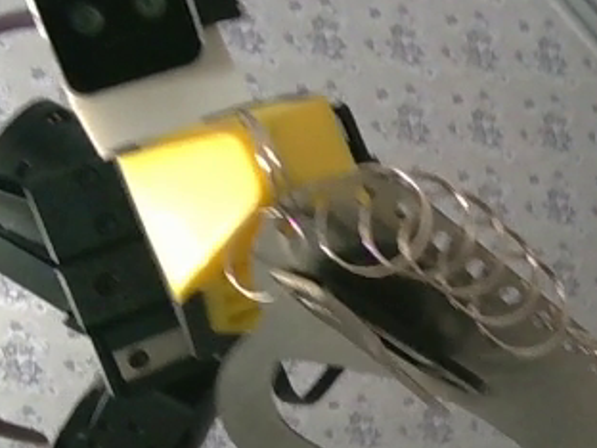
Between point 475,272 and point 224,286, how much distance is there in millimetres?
57

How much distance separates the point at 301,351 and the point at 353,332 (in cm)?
1.4

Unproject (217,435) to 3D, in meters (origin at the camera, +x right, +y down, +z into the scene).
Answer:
(-0.087, 0.230, 0.820)

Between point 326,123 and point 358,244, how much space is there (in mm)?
38

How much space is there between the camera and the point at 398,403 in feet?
2.773

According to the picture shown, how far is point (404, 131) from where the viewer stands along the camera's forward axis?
2.749 ft

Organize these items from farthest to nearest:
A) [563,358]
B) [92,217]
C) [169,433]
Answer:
[169,433] > [92,217] > [563,358]

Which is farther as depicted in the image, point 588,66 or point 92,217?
point 588,66

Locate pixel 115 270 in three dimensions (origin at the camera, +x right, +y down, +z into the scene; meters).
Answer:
(-0.051, 0.014, 0.223)

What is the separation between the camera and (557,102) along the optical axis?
33.64 inches

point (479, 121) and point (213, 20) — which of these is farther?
point (479, 121)

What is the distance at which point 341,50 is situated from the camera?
82.9cm

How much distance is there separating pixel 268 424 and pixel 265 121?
0.209ft

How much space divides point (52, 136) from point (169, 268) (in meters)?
0.156

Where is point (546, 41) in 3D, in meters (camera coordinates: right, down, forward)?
(0.287, -0.213, 0.851)

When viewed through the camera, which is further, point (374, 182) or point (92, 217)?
point (92, 217)

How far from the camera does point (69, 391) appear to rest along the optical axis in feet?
2.648

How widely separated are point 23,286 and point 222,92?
5.62 inches

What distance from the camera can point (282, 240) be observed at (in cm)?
15.4

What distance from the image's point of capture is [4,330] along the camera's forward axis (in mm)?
800

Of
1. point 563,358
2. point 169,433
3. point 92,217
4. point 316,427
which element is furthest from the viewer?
point 316,427

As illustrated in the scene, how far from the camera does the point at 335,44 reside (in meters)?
0.828

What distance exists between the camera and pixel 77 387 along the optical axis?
31.78 inches
